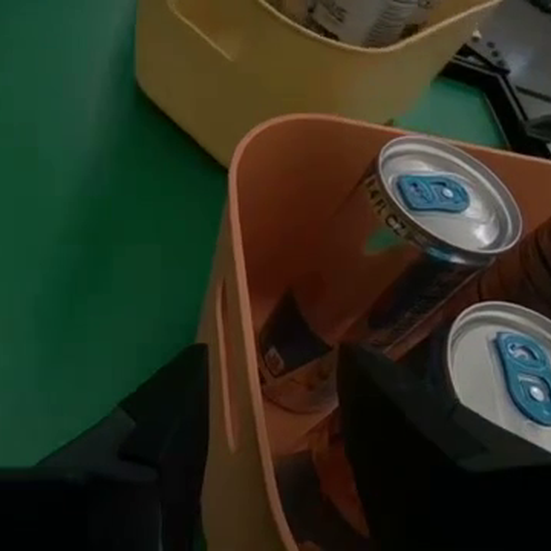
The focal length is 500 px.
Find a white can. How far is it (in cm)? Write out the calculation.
Pixel: (343, 25)
Edges: (314, 23), (407, 23)
Span in pixels = 407 - 314 = 93 px
Physical span ≈ 5.2 cm
Distance = focal length × physical span / span in pixels = 500 × 5.2 / 93 = 28.0 cm
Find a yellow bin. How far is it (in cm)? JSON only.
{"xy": [234, 68], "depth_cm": 27.3}
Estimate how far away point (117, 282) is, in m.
0.268
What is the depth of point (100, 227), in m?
0.287
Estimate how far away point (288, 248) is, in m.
0.242
